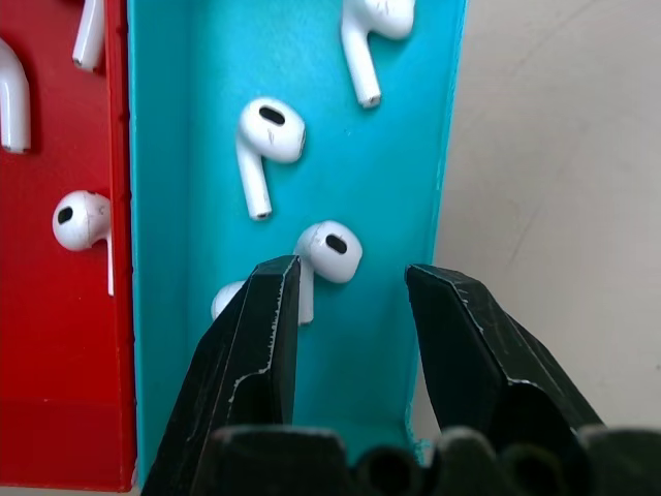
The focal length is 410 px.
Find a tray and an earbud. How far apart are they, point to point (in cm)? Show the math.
Tray: pixel (368, 175), depth ~ 11.1 cm
Earbud: pixel (272, 129), depth ~ 9.9 cm
Gap in the image plane ~ 2.6 cm
Depth gap = 11.1 - 9.9 = 1.2 cm
Distance = sqrt(gap in the image plane**2 + depth gap**2) = sqrt(2.6**2 + 1.2**2) = 2.9 cm
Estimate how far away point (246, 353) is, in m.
0.064
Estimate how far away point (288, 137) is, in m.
0.102
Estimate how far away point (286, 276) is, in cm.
9.0
